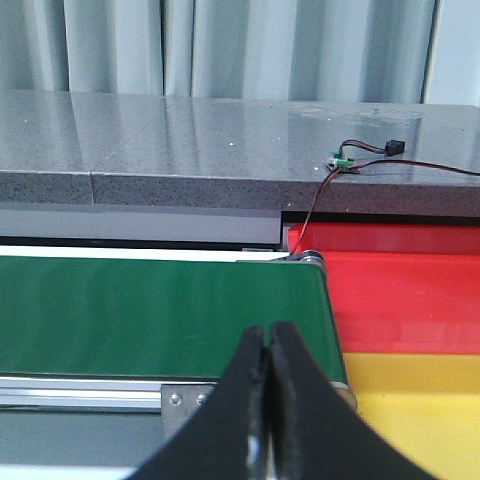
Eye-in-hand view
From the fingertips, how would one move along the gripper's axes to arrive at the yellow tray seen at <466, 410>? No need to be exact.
143 mm to the right, then 181 mm down, then 196 mm forward
